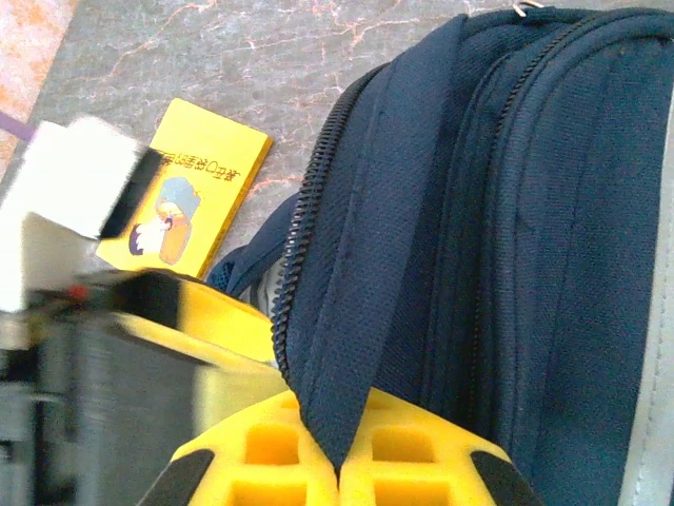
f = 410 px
1. How far is the surface at 202,64 away from the yellow book at 194,194?
A) 18.5 centimeters B) 38.8 centimeters C) 81.4 centimeters D) 170.9 centimeters
A)
2. What's the distance from my viewpoint to the surface at 428,138?
A) 14.1 centimeters B) 8.3 centimeters
B)
3. Let me know the depth of the yellow book at 194,194.
A) 46.1 centimeters B) 173.7 centimeters C) 89.5 centimeters
A)
4. Tell me the distance from the viewpoint to the surface at 202,64.
A) 88.4 centimeters B) 52.2 centimeters C) 253.9 centimeters D) 149.8 centimeters
B)
5. Which is the more faraway one, the surface at 466,169 or the surface at 377,176?
A) the surface at 377,176 B) the surface at 466,169
B)
6. Tell me: the surface at 402,219 or the surface at 21,151, which is nearer the camera?
A) the surface at 21,151 B) the surface at 402,219
B)
7. How far does the camera sit from the surface at 165,141?
A) 24.0 centimeters B) 48.9 centimeters
B)
